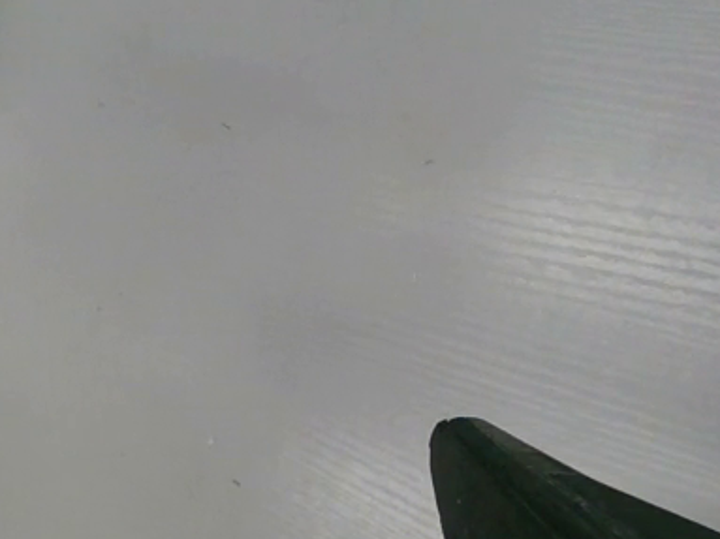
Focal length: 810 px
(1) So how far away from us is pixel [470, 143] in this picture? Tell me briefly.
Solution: 33.5 cm or so.
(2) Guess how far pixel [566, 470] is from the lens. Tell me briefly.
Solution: Maybe 11.4 cm.
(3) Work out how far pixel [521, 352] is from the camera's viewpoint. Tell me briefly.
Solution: Maybe 31.4 cm.
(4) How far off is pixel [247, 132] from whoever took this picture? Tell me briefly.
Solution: Roughly 38.8 cm.
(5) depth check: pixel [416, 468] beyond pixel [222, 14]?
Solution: No.
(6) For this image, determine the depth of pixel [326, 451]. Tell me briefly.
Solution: Around 34.6 cm.
